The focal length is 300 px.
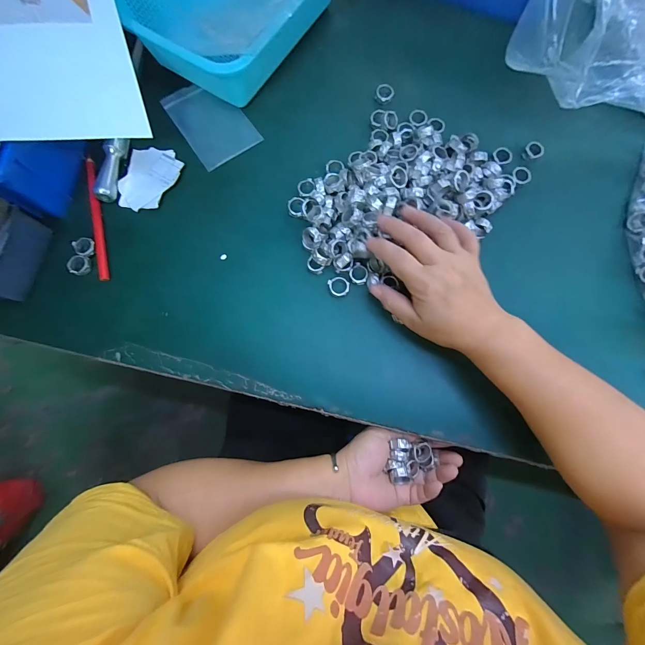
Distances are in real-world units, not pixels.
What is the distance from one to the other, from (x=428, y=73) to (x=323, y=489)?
50.5 cm

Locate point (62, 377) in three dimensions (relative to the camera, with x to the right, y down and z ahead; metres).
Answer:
(-0.834, 0.176, 0.960)

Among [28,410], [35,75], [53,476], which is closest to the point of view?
[35,75]

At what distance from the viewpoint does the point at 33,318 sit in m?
0.336

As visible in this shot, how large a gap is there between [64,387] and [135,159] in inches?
37.64

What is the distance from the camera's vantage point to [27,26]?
284 millimetres

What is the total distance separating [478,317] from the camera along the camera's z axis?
26.1 cm

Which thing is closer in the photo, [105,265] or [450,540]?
[450,540]

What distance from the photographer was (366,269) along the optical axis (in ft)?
1.088

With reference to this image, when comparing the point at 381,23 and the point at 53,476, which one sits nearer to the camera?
the point at 381,23

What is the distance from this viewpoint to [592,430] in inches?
8.98

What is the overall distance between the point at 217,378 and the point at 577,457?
32.5cm

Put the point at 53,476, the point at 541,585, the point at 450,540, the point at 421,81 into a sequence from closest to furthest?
1. the point at 450,540
2. the point at 421,81
3. the point at 541,585
4. the point at 53,476

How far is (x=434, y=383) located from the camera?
320 mm

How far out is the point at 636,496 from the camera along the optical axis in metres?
0.210

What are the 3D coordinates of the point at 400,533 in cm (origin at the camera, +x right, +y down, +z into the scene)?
(6.0, 16.1, 22.9)

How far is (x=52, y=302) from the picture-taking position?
0.333m

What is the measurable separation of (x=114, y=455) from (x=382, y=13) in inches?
57.60

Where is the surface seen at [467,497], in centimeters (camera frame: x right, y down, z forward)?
(18.9, 22.7, 38.9)

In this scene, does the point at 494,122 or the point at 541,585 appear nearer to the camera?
the point at 494,122

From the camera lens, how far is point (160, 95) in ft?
1.254

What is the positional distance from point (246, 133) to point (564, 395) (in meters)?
0.431

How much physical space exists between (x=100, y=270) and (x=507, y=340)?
0.422 m
